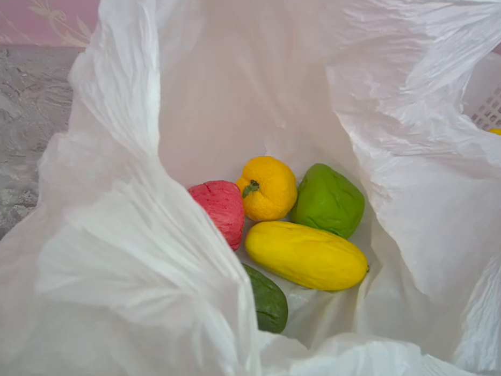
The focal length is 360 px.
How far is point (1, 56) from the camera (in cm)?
52.2
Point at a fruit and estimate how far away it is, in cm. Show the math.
Location: (305, 254)
Edges: (245, 241), (367, 272)
Size in the image = √((367 − 245)² + (272 − 241)²) = 126 px
Physical size ≈ 11.8 cm
Depth = focal length × physical size / size in the image = 360 × 11.8 / 126 = 33.7 cm
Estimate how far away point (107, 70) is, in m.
0.129
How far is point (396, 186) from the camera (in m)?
0.233
